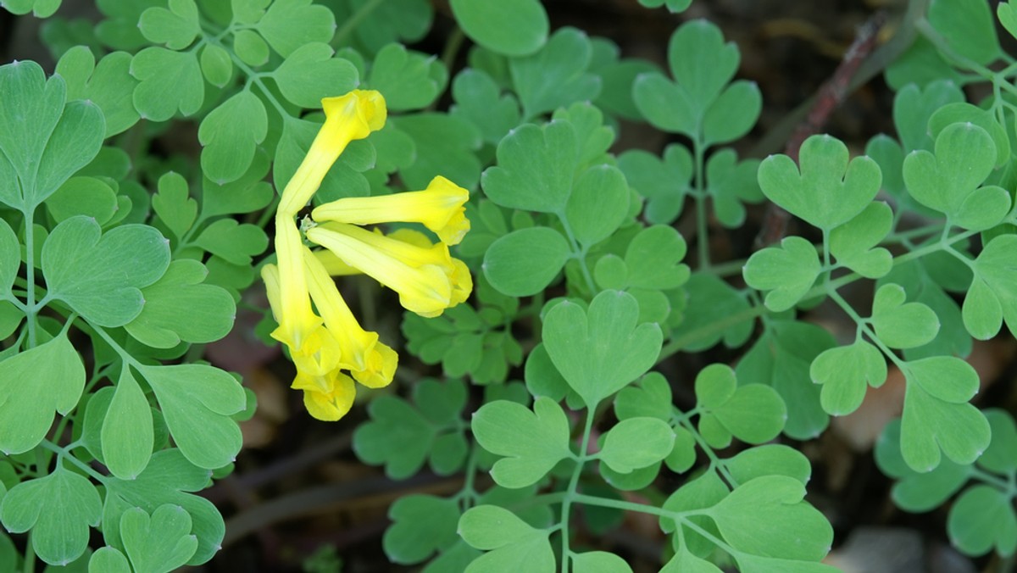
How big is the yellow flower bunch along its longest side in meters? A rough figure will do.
0.04
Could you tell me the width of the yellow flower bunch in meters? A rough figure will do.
0.02
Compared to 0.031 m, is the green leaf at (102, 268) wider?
nope
